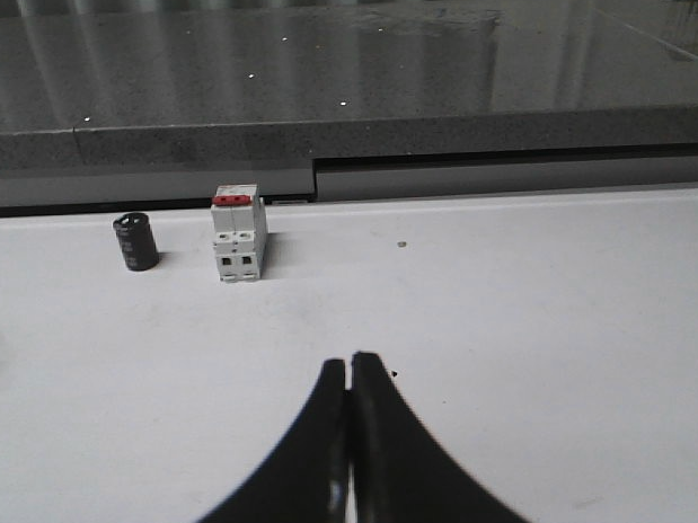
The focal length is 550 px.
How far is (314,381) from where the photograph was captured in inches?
15.34

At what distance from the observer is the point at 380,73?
2.142 ft

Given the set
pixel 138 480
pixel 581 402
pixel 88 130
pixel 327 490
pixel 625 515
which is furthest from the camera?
pixel 88 130

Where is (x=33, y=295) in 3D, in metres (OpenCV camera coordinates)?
(-0.276, 0.030, 0.491)

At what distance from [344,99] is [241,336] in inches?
11.22

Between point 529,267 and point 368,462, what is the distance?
1.443 ft

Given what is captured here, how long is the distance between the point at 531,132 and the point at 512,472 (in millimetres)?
338

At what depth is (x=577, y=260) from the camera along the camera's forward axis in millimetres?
497

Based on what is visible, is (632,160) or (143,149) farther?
(632,160)

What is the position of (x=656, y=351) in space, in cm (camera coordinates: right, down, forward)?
(22.0, 6.4, 40.3)

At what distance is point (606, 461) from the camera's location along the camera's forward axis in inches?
13.00

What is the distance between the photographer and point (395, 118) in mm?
533

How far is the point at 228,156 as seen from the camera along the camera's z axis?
1.813 feet

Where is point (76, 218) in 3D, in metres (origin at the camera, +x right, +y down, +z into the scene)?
(-0.292, -0.047, 0.598)

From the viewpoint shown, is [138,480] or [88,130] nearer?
[138,480]

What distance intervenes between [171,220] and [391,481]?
21.82 inches

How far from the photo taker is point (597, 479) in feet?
1.053

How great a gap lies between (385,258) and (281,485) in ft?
1.461

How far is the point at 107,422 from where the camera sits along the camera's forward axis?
370mm

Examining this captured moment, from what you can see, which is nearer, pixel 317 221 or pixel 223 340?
pixel 223 340

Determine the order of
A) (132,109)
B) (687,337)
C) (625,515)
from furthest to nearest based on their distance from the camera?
(132,109)
(687,337)
(625,515)

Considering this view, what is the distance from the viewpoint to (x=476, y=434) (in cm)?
34.9

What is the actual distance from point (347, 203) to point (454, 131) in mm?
137
